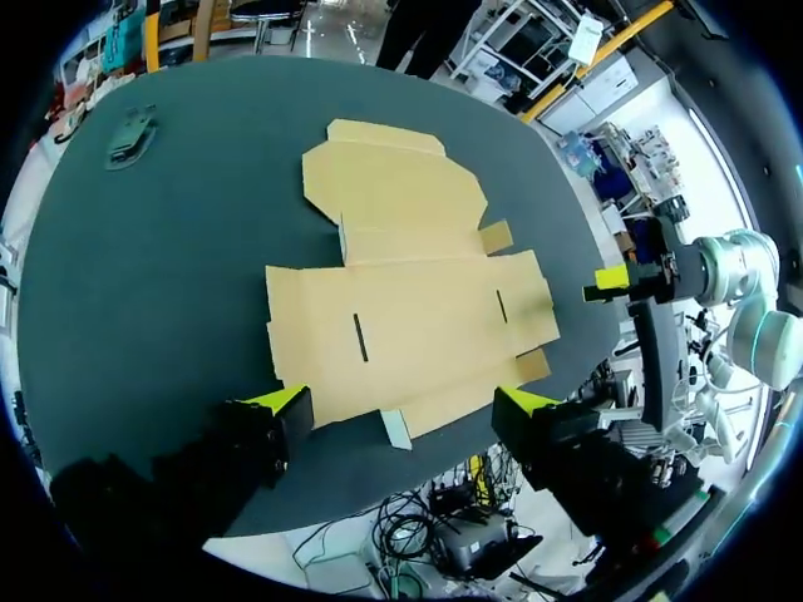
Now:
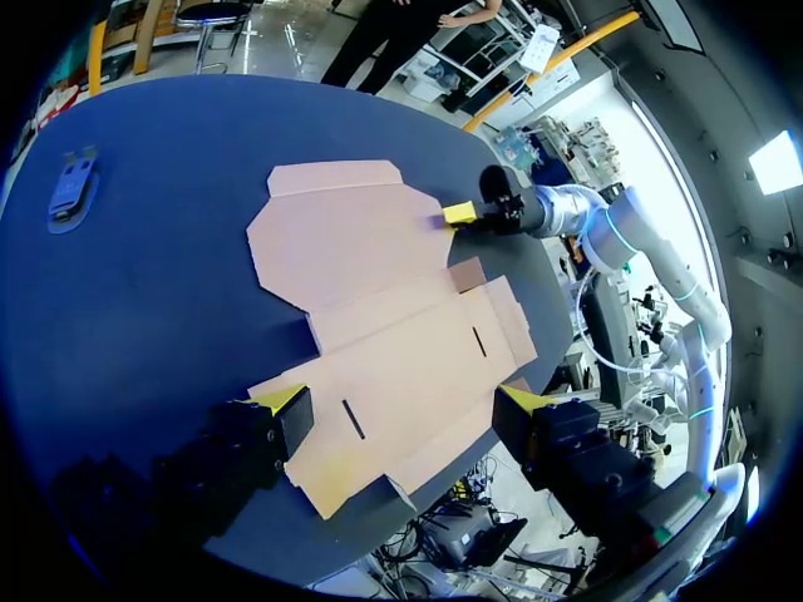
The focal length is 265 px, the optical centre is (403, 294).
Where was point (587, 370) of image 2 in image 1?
[634, 389]
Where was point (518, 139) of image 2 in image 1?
[581, 145]
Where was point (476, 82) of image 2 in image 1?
[537, 84]
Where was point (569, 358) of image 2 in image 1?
[617, 374]
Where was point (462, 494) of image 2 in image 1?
[484, 501]
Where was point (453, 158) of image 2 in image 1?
[498, 138]
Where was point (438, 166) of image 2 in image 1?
[480, 142]
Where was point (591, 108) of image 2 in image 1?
[651, 115]
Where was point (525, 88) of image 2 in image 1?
[575, 80]
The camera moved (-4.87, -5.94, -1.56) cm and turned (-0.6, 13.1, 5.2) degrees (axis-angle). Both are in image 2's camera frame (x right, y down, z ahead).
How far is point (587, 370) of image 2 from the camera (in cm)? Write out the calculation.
Same point in image 1: (634, 389)
Lens distortion: too large to triangulate
Depth by eye ≈ 181.6 cm
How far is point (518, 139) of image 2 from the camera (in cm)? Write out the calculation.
Same point in image 1: (581, 145)
Lens distortion: too large to triangulate
Depth by eye ≈ 292.8 cm
